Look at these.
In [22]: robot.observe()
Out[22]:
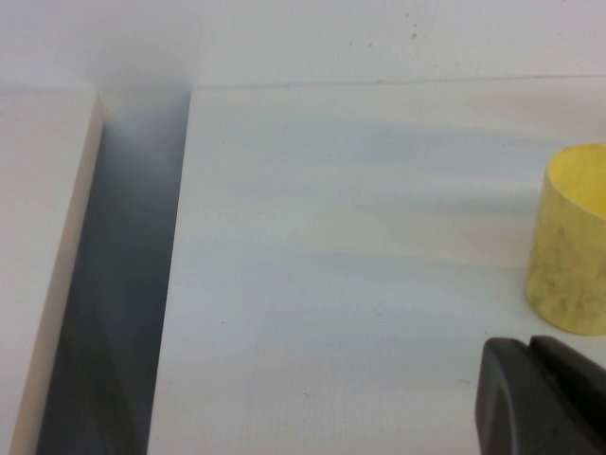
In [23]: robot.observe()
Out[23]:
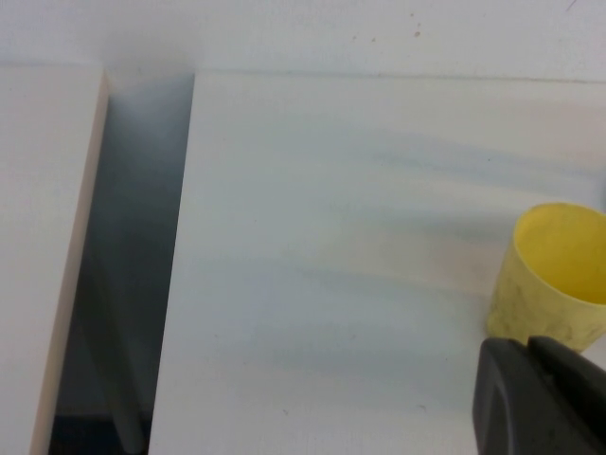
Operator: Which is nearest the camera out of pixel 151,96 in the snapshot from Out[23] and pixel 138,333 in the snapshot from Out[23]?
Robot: Pixel 151,96 in the snapshot from Out[23]
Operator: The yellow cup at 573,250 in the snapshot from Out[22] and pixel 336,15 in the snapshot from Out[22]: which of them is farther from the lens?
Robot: Pixel 336,15 in the snapshot from Out[22]
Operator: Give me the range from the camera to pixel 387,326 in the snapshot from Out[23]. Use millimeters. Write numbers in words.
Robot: Three hundred ninety-seven millimetres
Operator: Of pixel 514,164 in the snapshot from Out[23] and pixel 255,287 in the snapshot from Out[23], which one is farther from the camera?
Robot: Pixel 514,164 in the snapshot from Out[23]
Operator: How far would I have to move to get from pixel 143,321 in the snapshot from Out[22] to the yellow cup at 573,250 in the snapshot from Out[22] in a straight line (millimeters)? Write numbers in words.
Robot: Six hundred forty-seven millimetres
